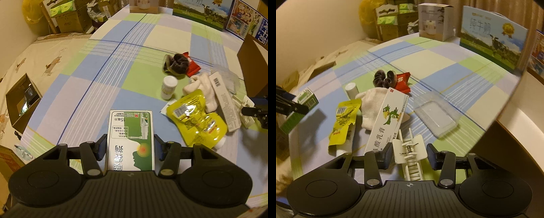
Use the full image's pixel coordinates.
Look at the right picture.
- far object the point at (x=478, y=73) vs the white hair clip at (x=410, y=149): the point at (x=478, y=73)
- the point at (x=463, y=128) depth: 22.5cm
- depth at the parrot ointment box at (x=387, y=117): 18.8cm
- distance from camera to the point at (x=406, y=92): 28.1cm
